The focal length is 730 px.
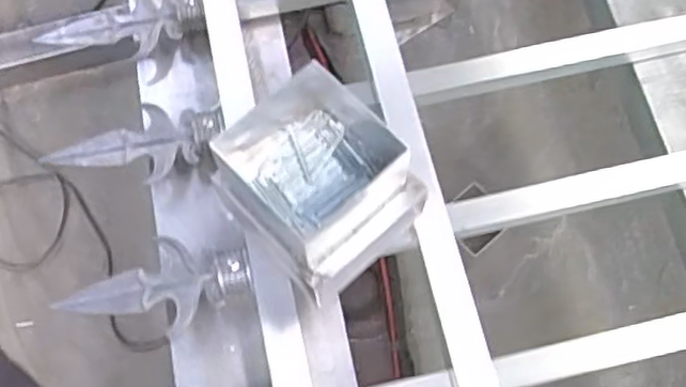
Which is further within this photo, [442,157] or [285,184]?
[442,157]

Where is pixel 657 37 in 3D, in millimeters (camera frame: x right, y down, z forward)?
(292, -144, 678)

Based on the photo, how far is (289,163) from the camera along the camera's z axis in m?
0.564

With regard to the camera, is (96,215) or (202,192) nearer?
(202,192)

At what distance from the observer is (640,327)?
1.909 ft

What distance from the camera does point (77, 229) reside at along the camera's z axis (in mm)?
1328

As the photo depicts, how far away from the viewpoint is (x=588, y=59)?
0.679 m

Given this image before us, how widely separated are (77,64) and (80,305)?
87.0 cm

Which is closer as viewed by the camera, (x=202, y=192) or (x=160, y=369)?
(x=202, y=192)

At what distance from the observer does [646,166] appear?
628 mm

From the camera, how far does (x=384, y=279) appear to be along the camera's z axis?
1234mm

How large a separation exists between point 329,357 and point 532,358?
0.164 metres

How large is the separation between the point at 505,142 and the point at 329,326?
0.887 meters

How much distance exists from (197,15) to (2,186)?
81.7 centimetres

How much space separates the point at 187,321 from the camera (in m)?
0.602

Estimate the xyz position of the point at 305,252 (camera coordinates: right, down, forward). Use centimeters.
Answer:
(-2.8, 4.3, 53.3)

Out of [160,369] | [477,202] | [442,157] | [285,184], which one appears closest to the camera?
[285,184]

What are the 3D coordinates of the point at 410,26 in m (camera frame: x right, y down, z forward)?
(0.132, -0.326, 1.426)

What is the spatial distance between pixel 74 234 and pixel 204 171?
76.0cm

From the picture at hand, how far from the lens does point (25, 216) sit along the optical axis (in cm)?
132.1

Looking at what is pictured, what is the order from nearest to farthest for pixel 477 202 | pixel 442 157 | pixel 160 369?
pixel 477 202 < pixel 160 369 < pixel 442 157

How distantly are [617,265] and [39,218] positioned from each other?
105.3cm

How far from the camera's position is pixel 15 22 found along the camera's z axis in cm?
142.5
